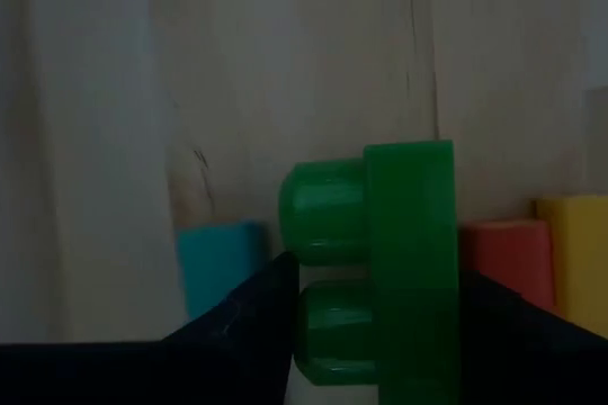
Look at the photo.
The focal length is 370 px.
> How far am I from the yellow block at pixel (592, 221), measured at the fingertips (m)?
0.068
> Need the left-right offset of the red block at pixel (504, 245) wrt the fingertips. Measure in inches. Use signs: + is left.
-1.6
